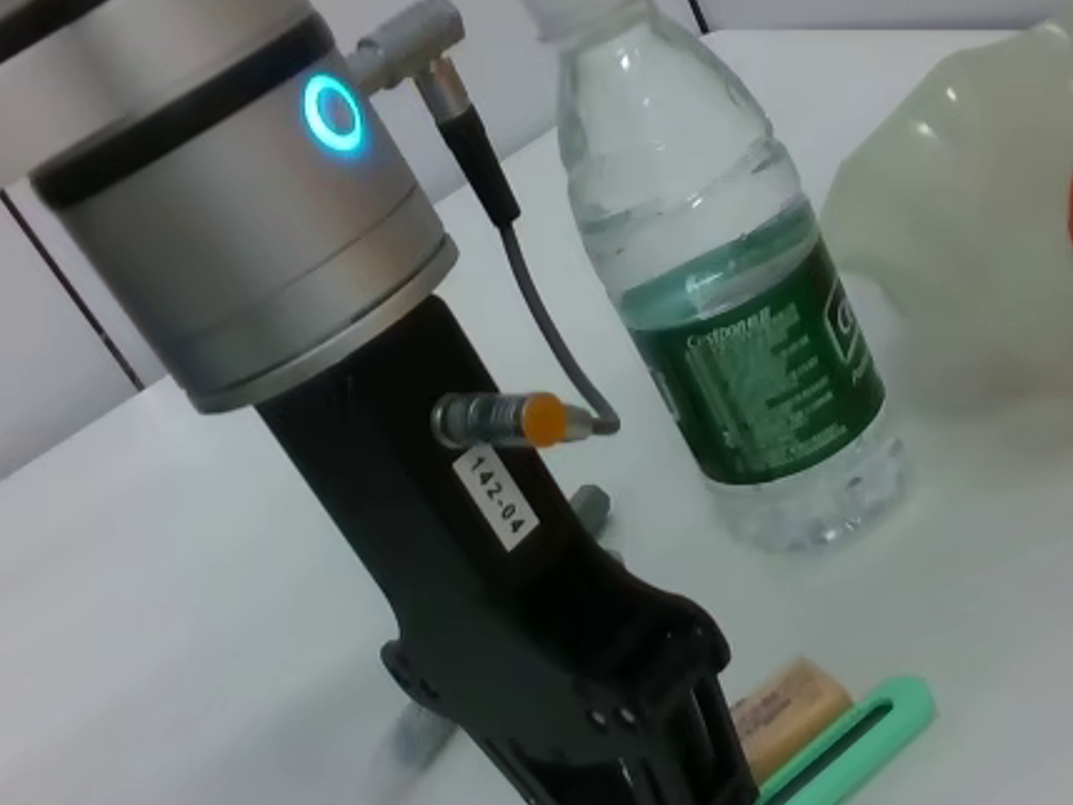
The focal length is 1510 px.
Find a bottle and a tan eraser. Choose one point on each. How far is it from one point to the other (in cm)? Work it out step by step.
Bottle: at (696, 221), depth ≈ 38.8 cm
Tan eraser: at (801, 701), depth ≈ 36.3 cm
Difference in the image plane ≈ 12.2 cm
Depth difference = 38.8 − 36.3 = 2.5 cm
Straight-line distance = √(difference in the image plane² + depth difference²) = √(12.2² + 2.5²) = 12.5 cm
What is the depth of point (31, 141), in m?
0.23
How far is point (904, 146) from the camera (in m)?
0.51
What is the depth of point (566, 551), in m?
0.29
